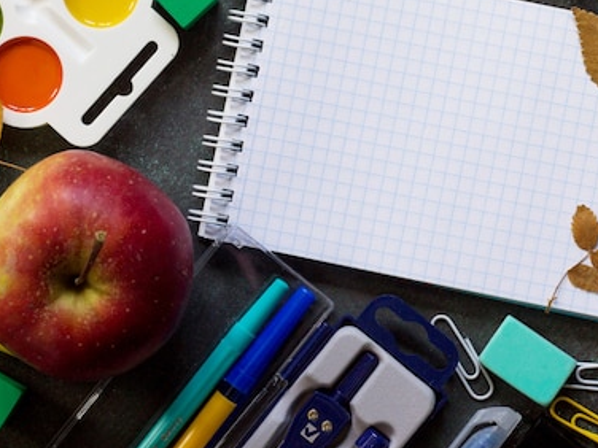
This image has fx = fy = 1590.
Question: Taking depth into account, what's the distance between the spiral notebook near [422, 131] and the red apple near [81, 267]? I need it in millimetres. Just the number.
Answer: 130

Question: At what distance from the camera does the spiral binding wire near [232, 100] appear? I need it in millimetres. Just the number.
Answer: 546

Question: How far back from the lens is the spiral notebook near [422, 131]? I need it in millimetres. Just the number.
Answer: 549

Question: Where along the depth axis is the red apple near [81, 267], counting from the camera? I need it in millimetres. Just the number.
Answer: 487

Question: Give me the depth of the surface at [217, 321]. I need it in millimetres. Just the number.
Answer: 543

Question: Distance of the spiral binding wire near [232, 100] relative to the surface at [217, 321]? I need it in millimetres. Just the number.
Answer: 76

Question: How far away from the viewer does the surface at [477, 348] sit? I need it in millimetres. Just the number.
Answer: 552

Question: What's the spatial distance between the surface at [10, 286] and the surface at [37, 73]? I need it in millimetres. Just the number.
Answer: 91

